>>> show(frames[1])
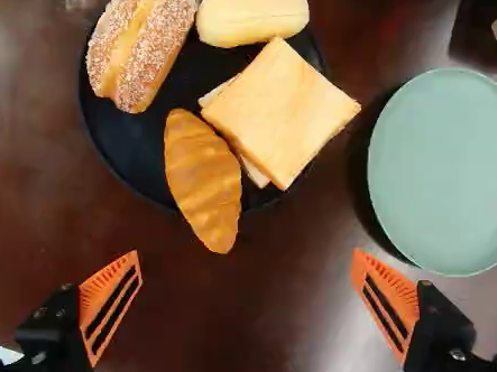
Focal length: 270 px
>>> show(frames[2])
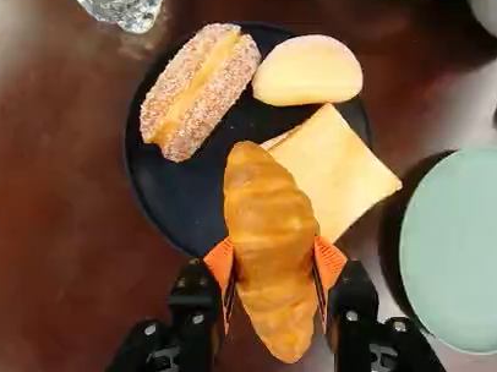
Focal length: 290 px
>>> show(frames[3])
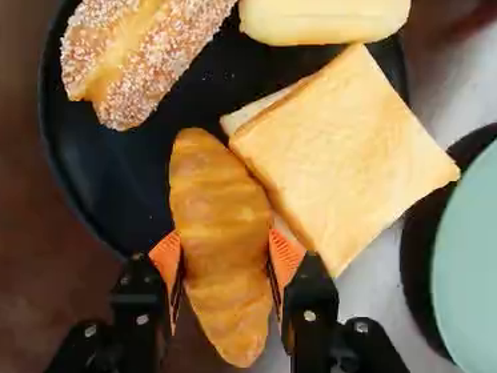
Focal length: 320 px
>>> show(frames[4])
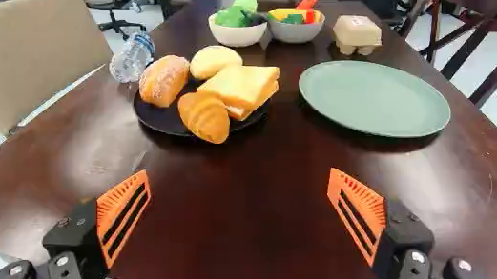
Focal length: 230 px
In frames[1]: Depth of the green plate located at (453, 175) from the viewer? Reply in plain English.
Its depth is about 332 mm.

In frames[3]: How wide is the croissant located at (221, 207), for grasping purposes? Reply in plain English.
That'd be about 46 mm.

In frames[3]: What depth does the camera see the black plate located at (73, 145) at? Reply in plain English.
Approximately 199 mm.

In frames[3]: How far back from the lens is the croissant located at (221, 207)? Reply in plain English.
It's 168 mm away.

